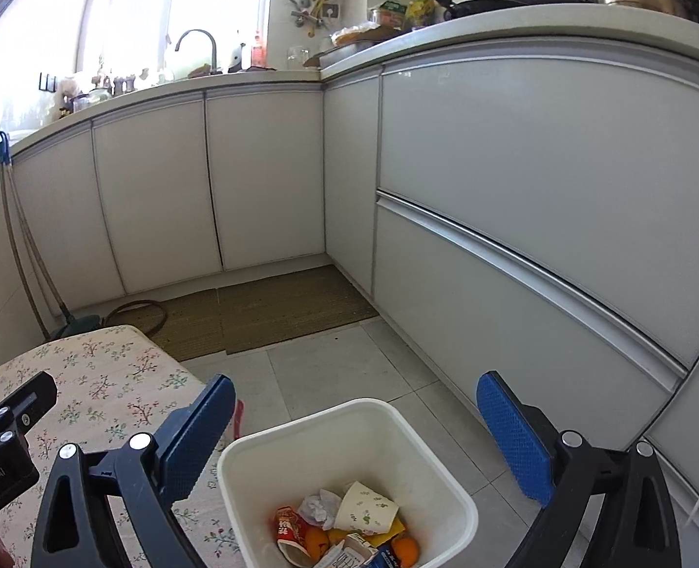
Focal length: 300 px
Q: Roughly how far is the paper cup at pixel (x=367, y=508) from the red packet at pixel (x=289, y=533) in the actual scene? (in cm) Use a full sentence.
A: The Euclidean distance from the paper cup at pixel (x=367, y=508) to the red packet at pixel (x=289, y=533) measures 11.9 centimetres.
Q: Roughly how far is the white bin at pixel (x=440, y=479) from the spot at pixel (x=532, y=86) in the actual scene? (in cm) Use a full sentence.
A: The Euclidean distance from the white bin at pixel (x=440, y=479) to the spot at pixel (x=532, y=86) measures 49.3 centimetres.
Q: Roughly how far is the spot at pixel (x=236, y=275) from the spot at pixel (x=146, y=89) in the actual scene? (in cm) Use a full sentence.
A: The Euclidean distance from the spot at pixel (x=236, y=275) to the spot at pixel (x=146, y=89) measures 76.8 centimetres.
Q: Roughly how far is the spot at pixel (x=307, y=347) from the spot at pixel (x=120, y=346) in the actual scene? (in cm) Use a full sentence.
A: The Euclidean distance from the spot at pixel (x=307, y=347) to the spot at pixel (x=120, y=346) measures 51.1 centimetres.
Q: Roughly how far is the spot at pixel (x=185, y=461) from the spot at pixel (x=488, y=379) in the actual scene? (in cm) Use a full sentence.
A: The Euclidean distance from the spot at pixel (x=185, y=461) to the spot at pixel (x=488, y=379) measures 10.3 centimetres.
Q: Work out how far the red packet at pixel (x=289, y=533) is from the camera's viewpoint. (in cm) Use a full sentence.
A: The estimated depth of the red packet at pixel (x=289, y=533) from the camera is 30.7 centimetres.
